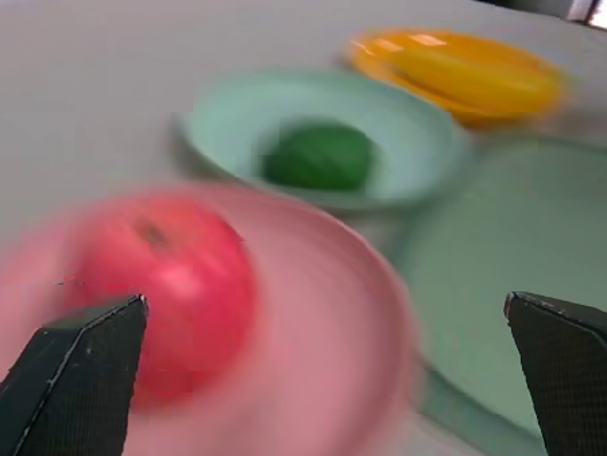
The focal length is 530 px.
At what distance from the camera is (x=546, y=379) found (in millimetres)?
88

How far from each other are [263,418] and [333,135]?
0.172 meters

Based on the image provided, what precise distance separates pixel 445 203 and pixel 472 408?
0.153 metres

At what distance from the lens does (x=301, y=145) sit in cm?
30.7

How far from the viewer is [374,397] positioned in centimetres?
20.2

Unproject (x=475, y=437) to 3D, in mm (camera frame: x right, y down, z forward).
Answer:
(68, 83, 206)

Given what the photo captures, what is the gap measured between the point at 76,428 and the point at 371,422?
142mm

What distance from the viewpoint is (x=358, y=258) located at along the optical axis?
249 mm

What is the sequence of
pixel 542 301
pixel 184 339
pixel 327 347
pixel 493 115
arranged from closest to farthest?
pixel 542 301, pixel 184 339, pixel 327 347, pixel 493 115

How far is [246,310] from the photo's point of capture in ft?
0.653

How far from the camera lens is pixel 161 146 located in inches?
14.08

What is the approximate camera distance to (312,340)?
229 mm

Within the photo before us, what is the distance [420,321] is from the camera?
25.0 centimetres

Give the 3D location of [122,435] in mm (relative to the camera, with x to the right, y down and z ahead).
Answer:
(-30, 35, 85)

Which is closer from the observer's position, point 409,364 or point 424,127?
point 409,364

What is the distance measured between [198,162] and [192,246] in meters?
0.167

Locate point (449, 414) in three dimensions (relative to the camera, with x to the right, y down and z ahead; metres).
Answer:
(0.059, 0.076, 0.212)

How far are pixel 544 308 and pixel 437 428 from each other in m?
0.137

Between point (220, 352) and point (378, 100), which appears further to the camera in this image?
point (378, 100)

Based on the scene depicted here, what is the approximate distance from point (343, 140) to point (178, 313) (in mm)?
167

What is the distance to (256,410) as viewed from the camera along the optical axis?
20.2 centimetres

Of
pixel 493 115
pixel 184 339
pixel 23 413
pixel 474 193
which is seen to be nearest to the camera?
pixel 23 413

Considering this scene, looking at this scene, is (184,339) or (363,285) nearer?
(184,339)
